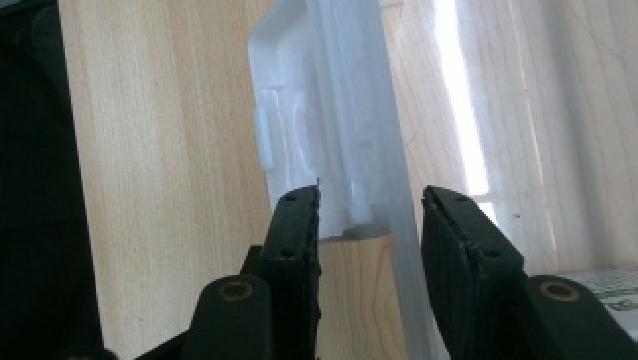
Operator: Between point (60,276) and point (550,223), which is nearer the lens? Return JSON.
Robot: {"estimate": "point (550,223)"}
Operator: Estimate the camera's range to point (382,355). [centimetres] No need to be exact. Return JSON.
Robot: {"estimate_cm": 17}
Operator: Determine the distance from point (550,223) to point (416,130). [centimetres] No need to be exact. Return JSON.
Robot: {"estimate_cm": 7}
